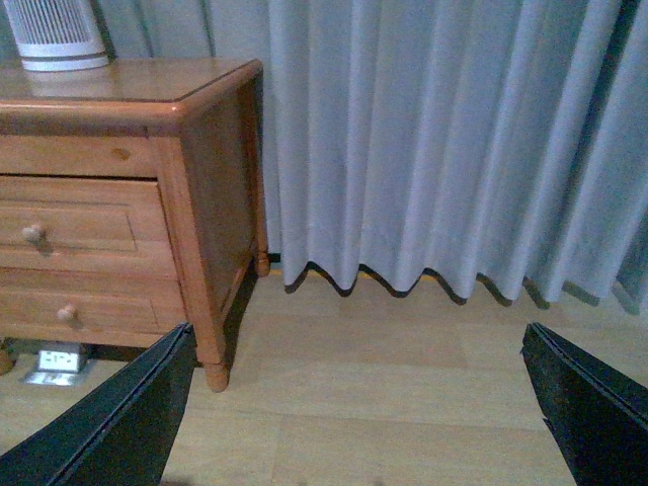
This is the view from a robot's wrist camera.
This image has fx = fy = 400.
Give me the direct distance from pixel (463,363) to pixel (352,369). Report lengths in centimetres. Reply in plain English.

The straight-line distance between pixel (463,363) and pixel (352,369) is 22.0 centimetres.

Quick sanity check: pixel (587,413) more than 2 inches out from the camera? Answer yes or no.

Yes.

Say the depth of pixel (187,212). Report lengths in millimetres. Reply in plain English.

From the lens, pixel (187,212) is about 504 millimetres away.

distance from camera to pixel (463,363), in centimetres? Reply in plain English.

The distance from the camera to pixel (463,363) is 79.4 centimetres.

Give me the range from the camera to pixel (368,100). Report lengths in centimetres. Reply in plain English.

Pixel (368,100) appears at a camera distance of 72.6 centimetres.

